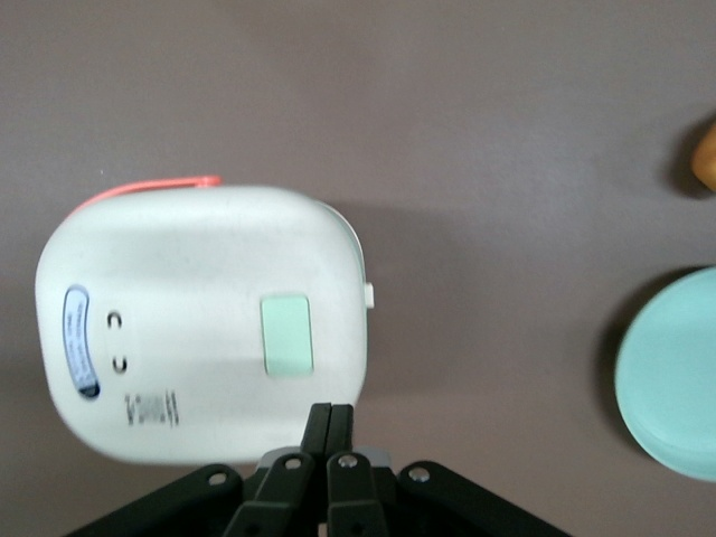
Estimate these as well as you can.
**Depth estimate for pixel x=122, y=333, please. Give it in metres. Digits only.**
0.233

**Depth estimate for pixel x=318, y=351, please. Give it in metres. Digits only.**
0.235

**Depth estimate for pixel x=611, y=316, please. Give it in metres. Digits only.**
0.399

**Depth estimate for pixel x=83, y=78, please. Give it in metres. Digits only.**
0.392

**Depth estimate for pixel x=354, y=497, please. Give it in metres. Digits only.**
0.093

